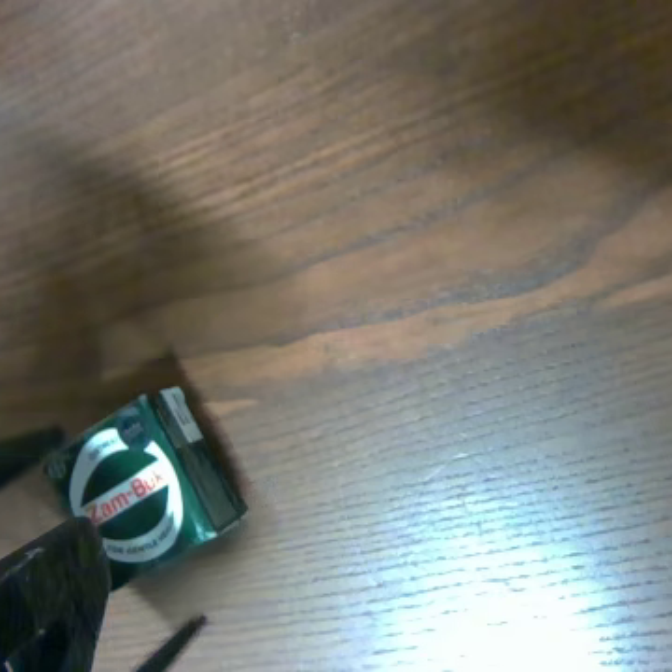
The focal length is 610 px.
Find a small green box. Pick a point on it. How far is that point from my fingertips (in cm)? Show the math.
Where the fingertips would meet: at (390, 555), depth ≈ 9.5 cm
Small green box: at (139, 476), depth ≈ 24.1 cm
Ahead = object depth - fingertip depth = 24.1 - 9.5 = 14.6 cm
Right of the fingertips ≈ -10.1 cm
Down from the fingertips ≈ 2.2 cm
Straight-line distance = √(ahead² + right² + down²) = √(14.6² + (-10.1)² + 2.2²) = 17.9 cm
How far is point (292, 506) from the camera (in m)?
0.249
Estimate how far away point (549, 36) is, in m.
0.207
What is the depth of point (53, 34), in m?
0.268
